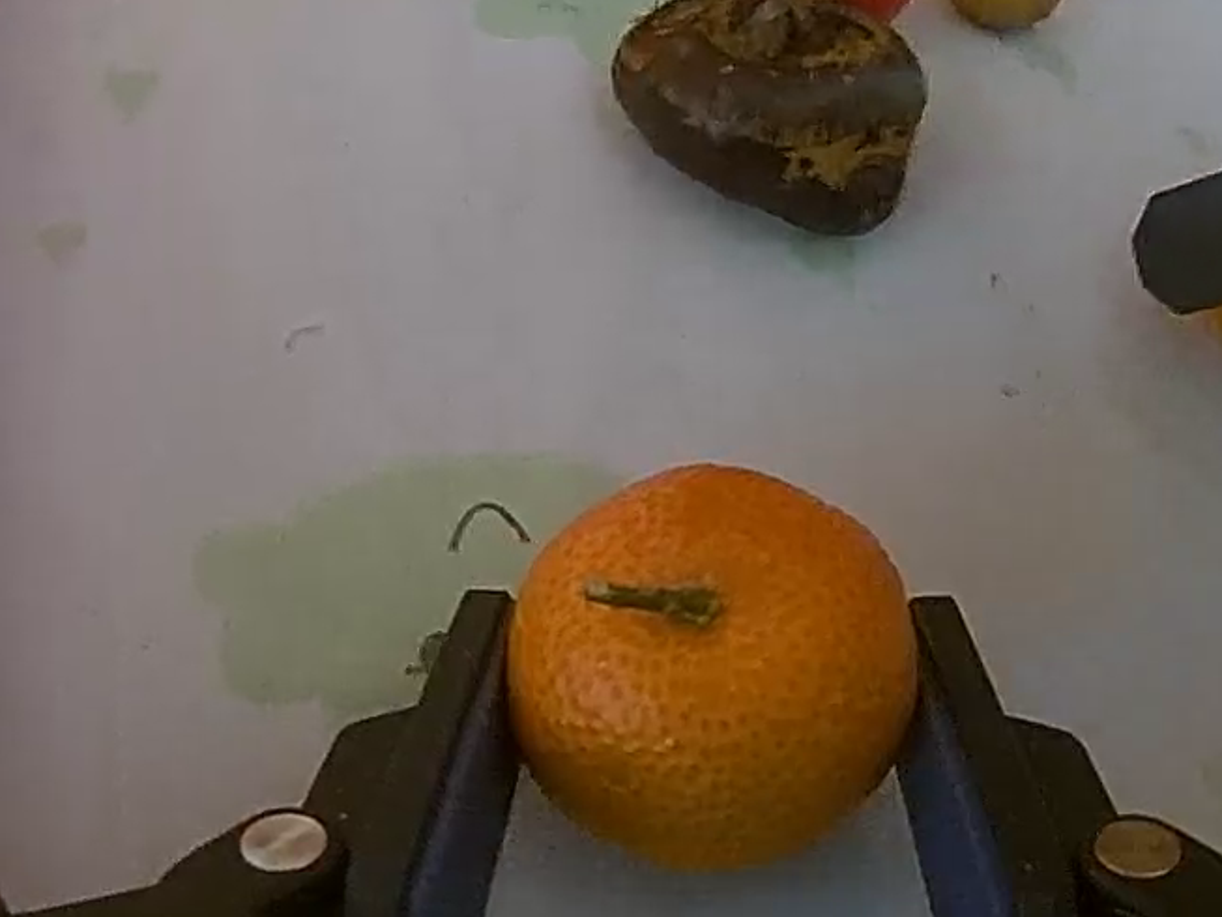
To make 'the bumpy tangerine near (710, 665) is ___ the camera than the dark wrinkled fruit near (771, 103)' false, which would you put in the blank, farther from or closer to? farther from
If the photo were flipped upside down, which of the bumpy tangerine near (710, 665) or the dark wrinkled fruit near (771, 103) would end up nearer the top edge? the bumpy tangerine
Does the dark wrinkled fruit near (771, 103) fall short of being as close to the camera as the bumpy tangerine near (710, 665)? yes
